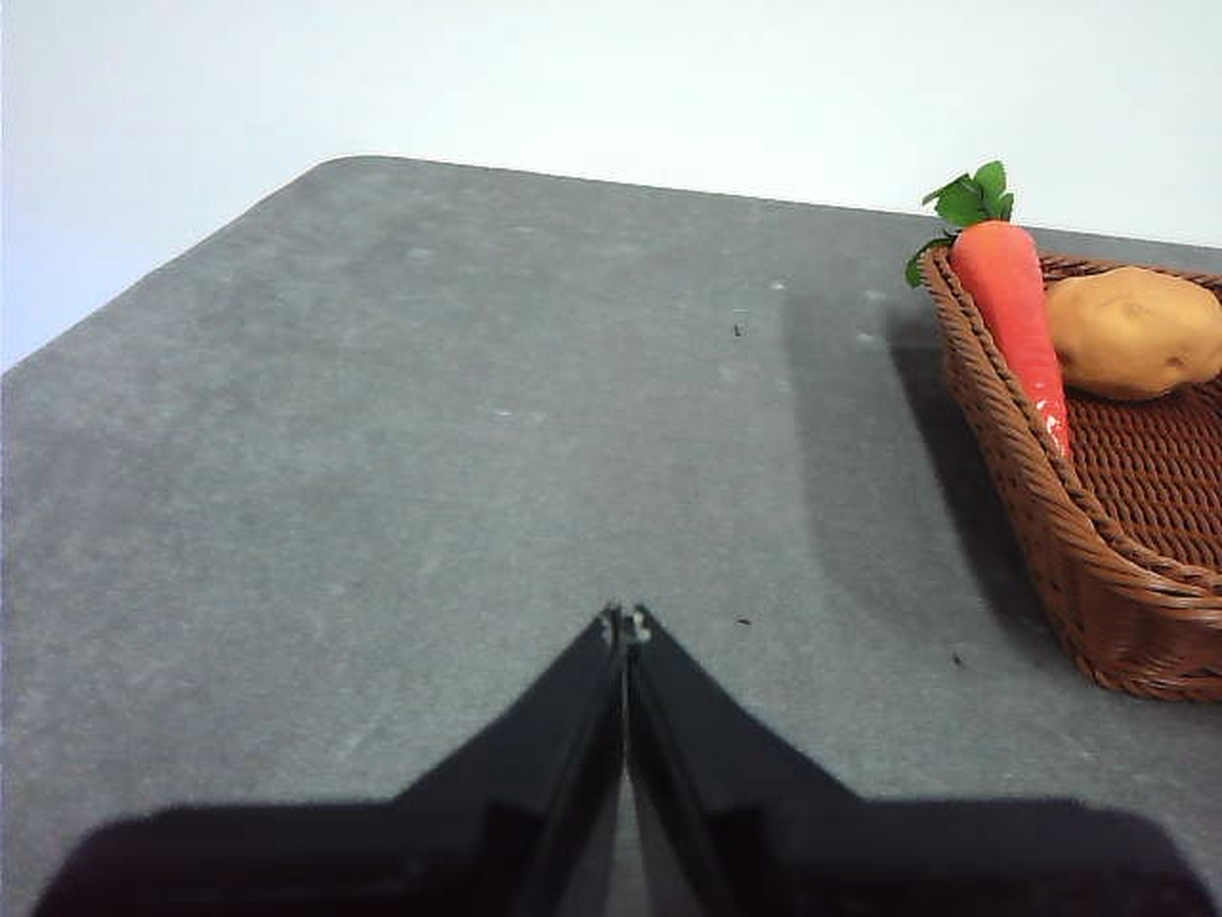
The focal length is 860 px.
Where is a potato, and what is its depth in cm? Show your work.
Pixel: (1135, 329)
Endpoints: (1134, 268), (1134, 400)
Size in the image = 400 − 268 = 132 px
True size ≈ 6.5 cm
Distance = focal length × true size ÷ size in the image = 860 × 6.5 ÷ 132 = 42.3 cm
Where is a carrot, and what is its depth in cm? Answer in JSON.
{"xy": [995, 258], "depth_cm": 42.7}
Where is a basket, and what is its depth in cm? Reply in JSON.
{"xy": [1152, 562], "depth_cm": 24.4}
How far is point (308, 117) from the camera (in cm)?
71.2
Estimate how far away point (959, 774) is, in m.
0.259
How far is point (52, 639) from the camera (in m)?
0.271
